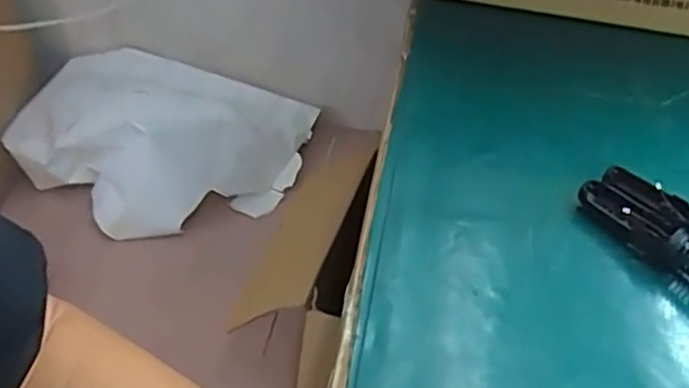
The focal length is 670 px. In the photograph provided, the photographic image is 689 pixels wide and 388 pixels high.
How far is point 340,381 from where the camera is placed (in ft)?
1.408

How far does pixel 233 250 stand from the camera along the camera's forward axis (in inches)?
62.99

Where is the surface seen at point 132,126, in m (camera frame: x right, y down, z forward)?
(-0.462, -0.149, 1.534)

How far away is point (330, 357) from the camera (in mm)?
1045

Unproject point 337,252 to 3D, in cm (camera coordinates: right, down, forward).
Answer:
(-0.9, 8.4, 98.2)

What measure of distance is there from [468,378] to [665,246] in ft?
0.620

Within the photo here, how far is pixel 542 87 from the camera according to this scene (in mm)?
878

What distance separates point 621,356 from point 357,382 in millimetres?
176

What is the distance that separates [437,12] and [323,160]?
94.6cm

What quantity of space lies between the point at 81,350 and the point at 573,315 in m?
0.310

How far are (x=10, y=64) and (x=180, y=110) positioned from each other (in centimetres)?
37.0

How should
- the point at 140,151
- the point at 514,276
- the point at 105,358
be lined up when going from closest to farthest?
the point at 105,358
the point at 514,276
the point at 140,151

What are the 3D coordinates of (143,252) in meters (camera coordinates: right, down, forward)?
(-0.450, 0.130, 1.585)

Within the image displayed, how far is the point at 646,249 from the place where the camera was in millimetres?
493

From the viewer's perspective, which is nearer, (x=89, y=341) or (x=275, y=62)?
(x=89, y=341)

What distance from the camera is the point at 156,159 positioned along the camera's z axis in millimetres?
1553

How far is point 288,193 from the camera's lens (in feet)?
5.589

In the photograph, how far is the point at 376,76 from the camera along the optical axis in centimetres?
161.5

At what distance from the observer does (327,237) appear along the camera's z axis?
1.737 m

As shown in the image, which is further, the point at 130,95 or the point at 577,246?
the point at 130,95

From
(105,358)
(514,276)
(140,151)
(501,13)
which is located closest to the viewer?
(105,358)
